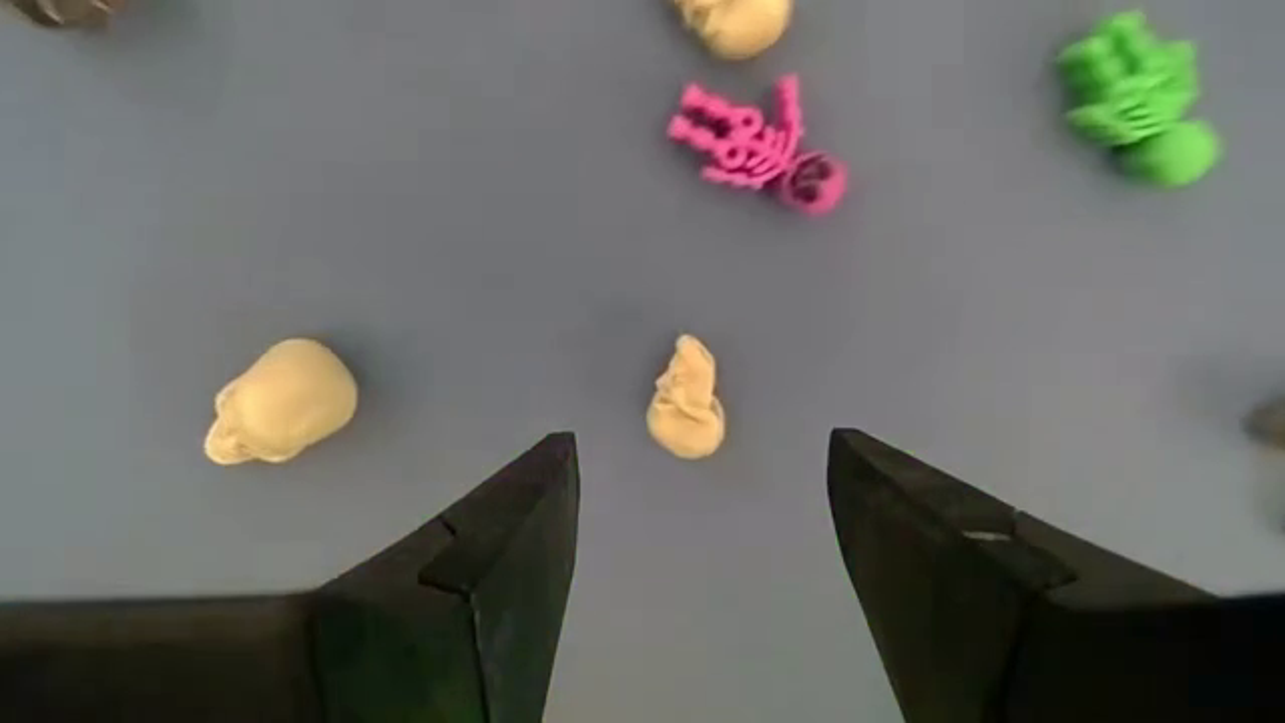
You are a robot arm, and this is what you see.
[request] Which way must the cream skull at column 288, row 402 move to reach the pink skeleton, left or right?
[reply] Right
[request] is the cream skull too wide for a gripper opening of 40 millimetres?
[reply] No
[request] To get to the cream skull, does the pink skeleton need to travel up or down in the frame?
[reply] Down
